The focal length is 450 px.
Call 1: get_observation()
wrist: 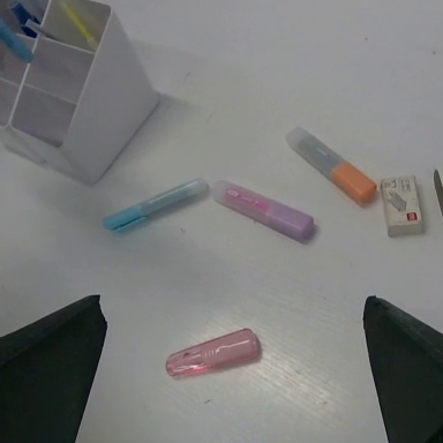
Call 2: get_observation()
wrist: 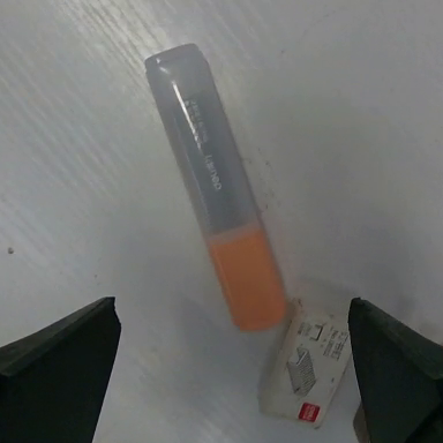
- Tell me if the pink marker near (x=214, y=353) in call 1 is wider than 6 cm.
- No
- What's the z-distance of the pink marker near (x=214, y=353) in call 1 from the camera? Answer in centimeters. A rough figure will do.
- Somewhere near 40 cm.
